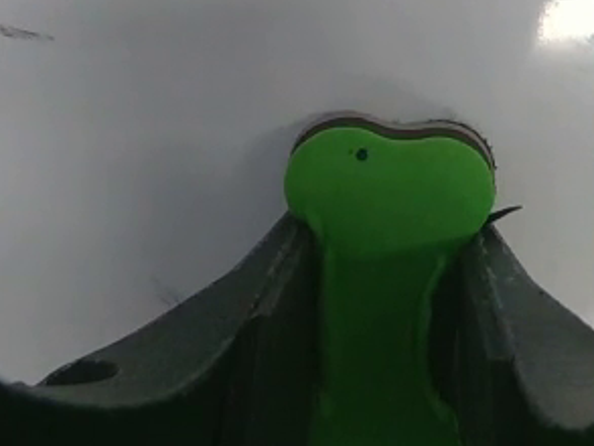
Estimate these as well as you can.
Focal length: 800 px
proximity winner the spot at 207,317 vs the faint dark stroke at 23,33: The spot at 207,317.
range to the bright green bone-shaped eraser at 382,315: 137 mm.
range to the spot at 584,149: 142 mm.
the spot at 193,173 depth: 154 mm.
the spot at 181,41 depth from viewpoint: 150 mm.
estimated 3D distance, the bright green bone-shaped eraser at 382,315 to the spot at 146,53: 65 mm.
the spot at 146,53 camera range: 151 mm.
